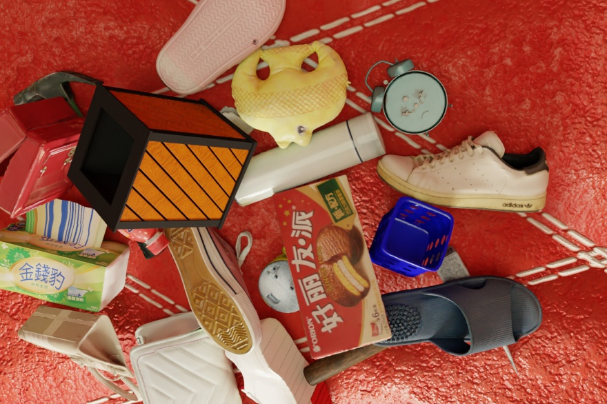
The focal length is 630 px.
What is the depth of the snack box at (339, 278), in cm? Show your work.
Edges: (310, 184), (352, 349)
Physical size across the line of sight ≈ 24.0 cm
Size in pixels = √((352 − 310)² + (349 − 184)²) = 170 px
Depth = focal length × physical size ÷ size in pixels = 630 × 24.0 ÷ 170 = 88.9 cm
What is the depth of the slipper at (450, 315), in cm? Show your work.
Edges: (377, 343), (541, 309)
Physical size across the line of sight ≈ 23.7 cm
Size in pixels = √((541 − 377)² + (343 − 309)²) = 167 px
Depth = focal length × physical size ÷ size in pixels = 630 × 23.7 ÷ 167 = 89.4 cm
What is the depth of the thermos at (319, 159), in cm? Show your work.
Edges: (236, 192), (382, 137)
Physical size across the line of sight ≈ 22.6 cm
Size in pixels = √((382 − 236)² + (192 − 137)²) = 156 px
Depth = focal length × physical size ÷ size in pixels = 630 × 22.6 ÷ 156 = 91.3 cm
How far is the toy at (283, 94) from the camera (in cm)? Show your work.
Edges: (231, 94), (346, 94)
Physical size across the line of sight ≈ 16.2 cm
Size in pixels = 346 − 231 = 115 px
Depth = focal length × physical size ÷ size in pixels = 630 × 16.2 ÷ 115 = 88.7 cm
